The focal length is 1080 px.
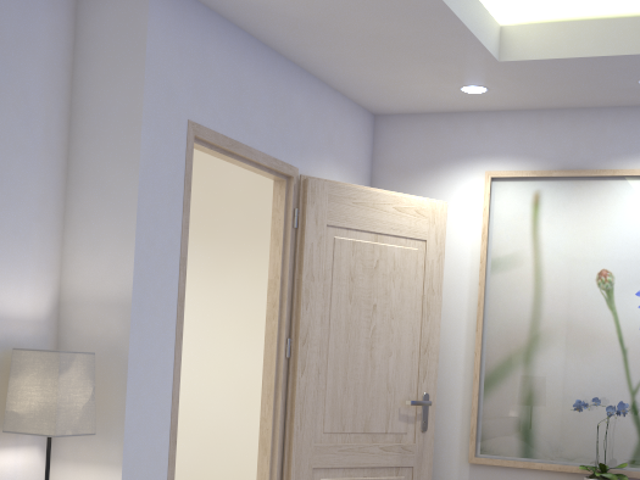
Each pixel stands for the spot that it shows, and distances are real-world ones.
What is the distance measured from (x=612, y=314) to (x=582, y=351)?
23 cm

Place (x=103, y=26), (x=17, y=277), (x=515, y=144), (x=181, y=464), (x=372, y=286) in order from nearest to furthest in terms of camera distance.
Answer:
(x=17, y=277) < (x=103, y=26) < (x=372, y=286) < (x=515, y=144) < (x=181, y=464)

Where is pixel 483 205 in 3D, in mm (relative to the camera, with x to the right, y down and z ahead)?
(815, -171, 5413)

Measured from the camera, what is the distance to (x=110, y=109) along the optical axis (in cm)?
386

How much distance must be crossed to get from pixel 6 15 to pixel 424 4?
144 centimetres

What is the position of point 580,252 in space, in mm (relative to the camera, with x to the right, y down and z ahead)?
(1261, 61, 5201)

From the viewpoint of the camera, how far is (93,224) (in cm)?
383

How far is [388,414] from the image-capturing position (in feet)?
16.7

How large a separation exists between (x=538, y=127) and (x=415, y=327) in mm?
1165

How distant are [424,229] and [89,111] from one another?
195 centimetres

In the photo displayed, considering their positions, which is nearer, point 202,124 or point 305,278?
point 202,124

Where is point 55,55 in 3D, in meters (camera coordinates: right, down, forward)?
(-0.91, -0.63, 3.86)

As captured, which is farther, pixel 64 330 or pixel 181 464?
pixel 181 464

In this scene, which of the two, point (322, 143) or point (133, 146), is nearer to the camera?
point (133, 146)

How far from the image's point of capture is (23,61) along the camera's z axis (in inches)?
146

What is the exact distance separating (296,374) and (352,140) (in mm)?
1324

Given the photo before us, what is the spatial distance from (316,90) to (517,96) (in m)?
0.95

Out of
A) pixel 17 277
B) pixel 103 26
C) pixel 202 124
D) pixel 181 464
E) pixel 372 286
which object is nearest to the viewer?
pixel 17 277

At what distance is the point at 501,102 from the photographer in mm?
5317

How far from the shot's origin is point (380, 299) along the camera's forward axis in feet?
16.7

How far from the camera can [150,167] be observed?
3.84 m

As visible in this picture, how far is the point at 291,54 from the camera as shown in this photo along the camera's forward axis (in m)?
4.74

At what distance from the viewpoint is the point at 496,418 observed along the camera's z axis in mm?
5261
